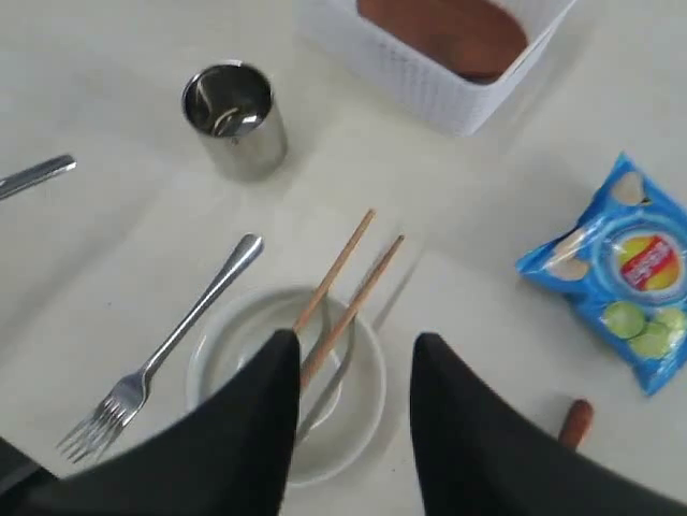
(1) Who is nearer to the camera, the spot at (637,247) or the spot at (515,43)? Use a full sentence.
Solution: Comparing the spot at (637,247) with the spot at (515,43), the nearer to the camera is the spot at (637,247).
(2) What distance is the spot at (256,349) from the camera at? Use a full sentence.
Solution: Measured from the camera, the spot at (256,349) is 15.4 in away.
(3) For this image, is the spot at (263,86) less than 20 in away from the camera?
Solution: yep
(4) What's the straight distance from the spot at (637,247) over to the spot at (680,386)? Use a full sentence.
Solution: Measured in 3D, the distance from the spot at (637,247) to the spot at (680,386) is 4.0 in.
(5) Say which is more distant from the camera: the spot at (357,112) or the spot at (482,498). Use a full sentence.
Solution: As for the spot at (357,112) and the spot at (482,498), the farther away is the spot at (357,112).
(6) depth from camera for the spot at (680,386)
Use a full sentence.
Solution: Relative to the camera, the spot at (680,386) sits at a depth of 14.8 in.
